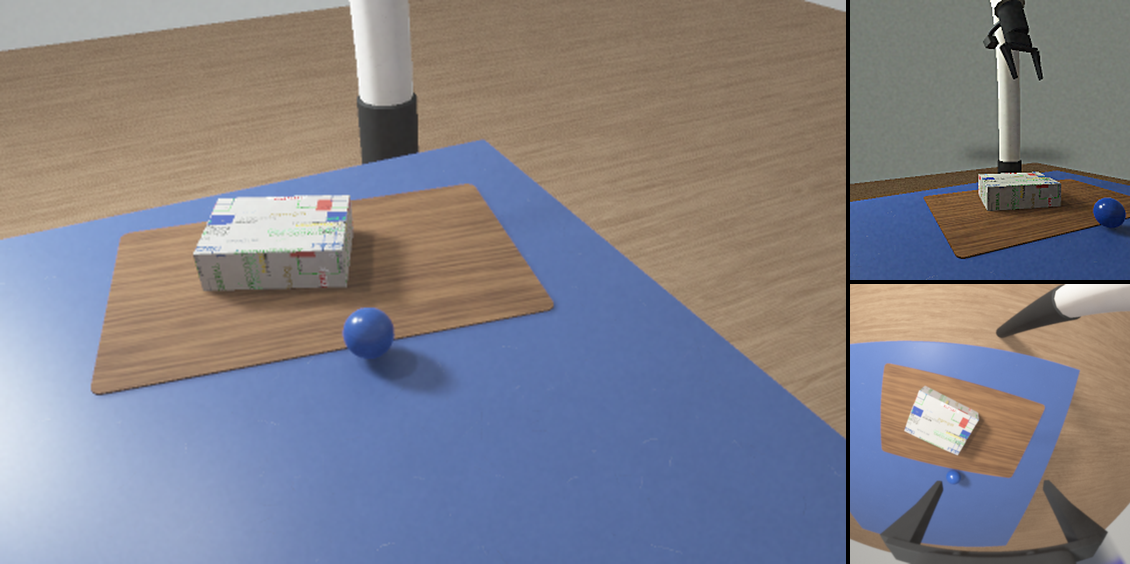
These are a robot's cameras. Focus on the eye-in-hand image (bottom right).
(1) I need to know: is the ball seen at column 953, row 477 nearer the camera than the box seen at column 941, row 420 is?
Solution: No.
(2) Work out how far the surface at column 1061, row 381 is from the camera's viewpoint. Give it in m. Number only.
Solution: 0.368
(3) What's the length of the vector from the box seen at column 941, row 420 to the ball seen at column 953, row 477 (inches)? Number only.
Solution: 6.8
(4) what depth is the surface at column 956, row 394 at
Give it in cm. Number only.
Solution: 35.8
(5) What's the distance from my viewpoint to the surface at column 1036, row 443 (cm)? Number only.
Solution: 44.3
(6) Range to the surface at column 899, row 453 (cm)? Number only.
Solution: 41.4
